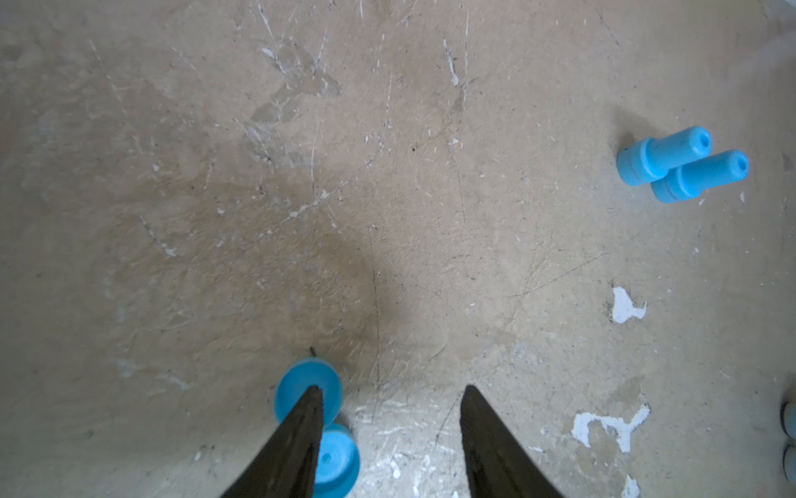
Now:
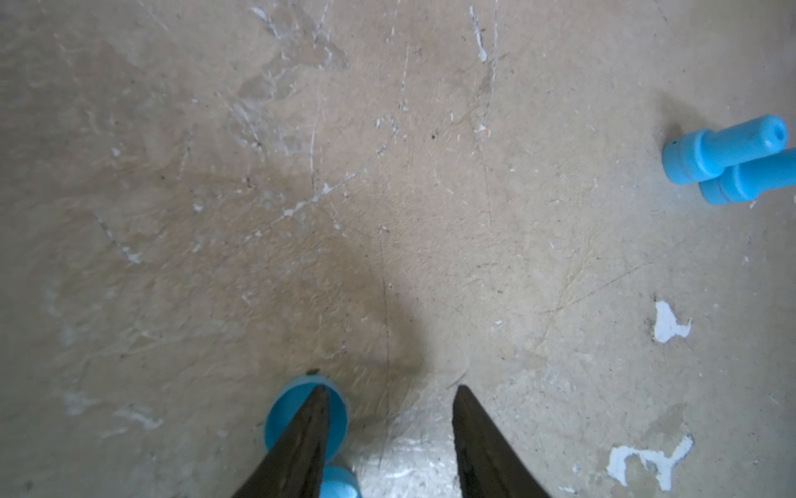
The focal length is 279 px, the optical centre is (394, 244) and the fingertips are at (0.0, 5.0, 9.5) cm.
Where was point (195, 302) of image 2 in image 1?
[219, 288]
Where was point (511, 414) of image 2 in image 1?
[484, 383]
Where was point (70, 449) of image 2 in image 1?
[122, 404]
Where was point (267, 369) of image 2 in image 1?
[278, 342]
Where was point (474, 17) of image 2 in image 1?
[447, 48]
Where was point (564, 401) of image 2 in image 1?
[532, 372]
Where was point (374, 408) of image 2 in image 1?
[367, 376]
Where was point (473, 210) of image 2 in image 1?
[448, 210]
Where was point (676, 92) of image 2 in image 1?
[628, 105]
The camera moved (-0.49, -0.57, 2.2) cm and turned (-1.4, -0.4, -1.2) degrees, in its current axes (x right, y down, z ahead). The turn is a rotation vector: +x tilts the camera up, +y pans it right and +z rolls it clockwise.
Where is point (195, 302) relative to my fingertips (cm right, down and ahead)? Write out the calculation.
Match in image 1: (219, 288)
Lens distortion: small
Without the rotation = (219, 288) rotated by (1.4, 0.4, 1.2) degrees = (221, 277)
Shift in x = 221 - 195 = 26 px
Pixels from centre = 221 - 394 = -173 px
Depth = (focal length × move right - pixels from centre × move ahead) / shift = (279 × (-0.49) - (-173) × 2.2) / 26 = (-136.71 - (-380.6)) / 26 = 243.89 / 26 = 9.4 cm
Right of the camera ≈ -6.7 cm
Down from the camera ≈ 1.8 cm
Offset = (right, down, depth) - fingertips = (-6.7, 1.8, 9.4) - (0.0, 5.0, 9.5) = (-6.7, -3.2, -0.1) cm
Between the fingers? no
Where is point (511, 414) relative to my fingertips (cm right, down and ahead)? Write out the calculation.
Match in image 1: (484, 383)
Lens distortion: small
Without the rotation = (484, 383) rotated by (1.4, 0.4, 1.2) degrees = (482, 377)
Shift in y = 377 - 414 = -37 px
Pixels from centre = 377 - 244 = 133 px
Depth = (focal length × move down - pixels from centre × move ahead) / shift = (279 × (-0.57) - 133 × 2.2) / (-37) = (-159.03 - 292.6) / (-37) = -451.63 / (-37) = 12.2 cm
Right of the camera ≈ 5.1 cm
Down from the camera ≈ 7.0 cm
Offset = (right, down, depth) - fingertips = (5.1, 7.0, 12.2) - (0.0, 5.0, 9.5) = (5.1, 2.0, 2.7) cm
Between the fingers? no
